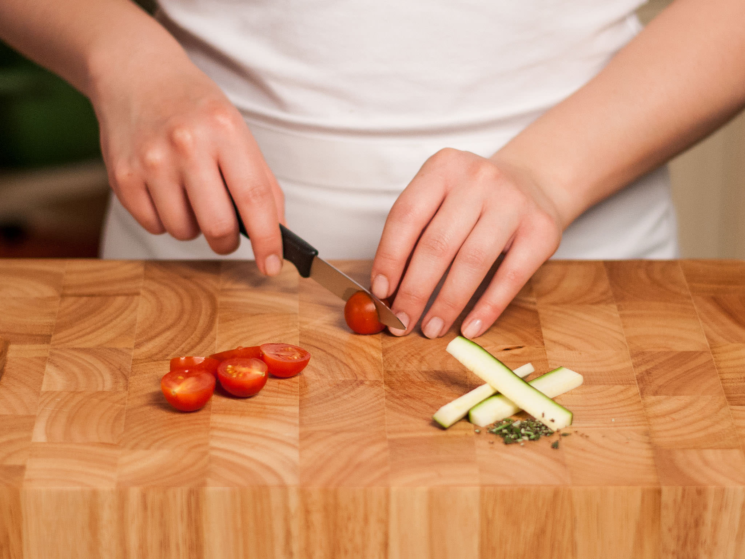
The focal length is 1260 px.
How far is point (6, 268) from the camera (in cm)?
86.9
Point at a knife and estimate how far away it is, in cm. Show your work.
Position in the image: (323, 271)
Endpoints: (231, 198), (405, 328)
Apparent size = sqrt((405 - 231)**2 + (328 - 198)**2) = 217 px
Physical size ~ 14.2 cm
Distance = focal length * physical size / apparent size = 1260 * 14.2 / 217 = 82.5 cm
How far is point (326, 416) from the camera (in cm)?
73.9
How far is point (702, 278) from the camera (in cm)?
87.7
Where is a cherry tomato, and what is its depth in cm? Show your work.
Position in the image: (188, 389)
Endpoints: (161, 389), (214, 388)
Apparent size = sqrt((214 - 161)**2 + (389 - 388)**2) = 53 px
Physical size ~ 3.1 cm
Distance = focal length * physical size / apparent size = 1260 * 3.1 / 53 = 73.7 cm
